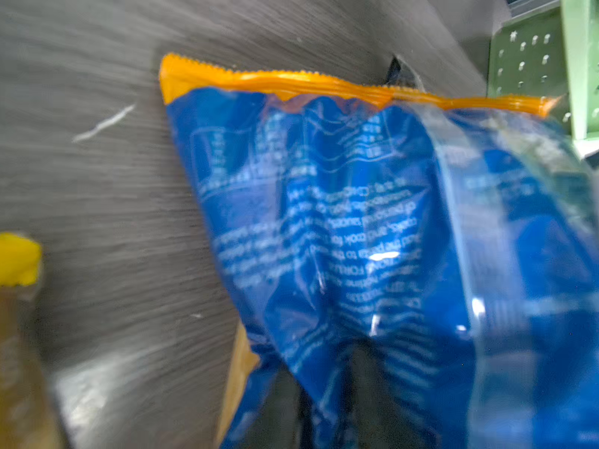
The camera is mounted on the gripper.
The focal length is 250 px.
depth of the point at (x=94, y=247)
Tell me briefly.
Looks like 0.102 m.
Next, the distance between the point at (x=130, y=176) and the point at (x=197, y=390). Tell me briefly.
0.100 m
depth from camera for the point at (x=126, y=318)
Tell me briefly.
Roughly 0.112 m from the viewpoint.
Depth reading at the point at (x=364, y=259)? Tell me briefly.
About 0.077 m.
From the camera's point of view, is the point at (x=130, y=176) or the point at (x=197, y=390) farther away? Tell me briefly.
the point at (x=197, y=390)
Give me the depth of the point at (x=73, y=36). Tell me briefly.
Roughly 0.091 m from the viewpoint.
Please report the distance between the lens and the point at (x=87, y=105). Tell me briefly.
0.095 m, roughly.
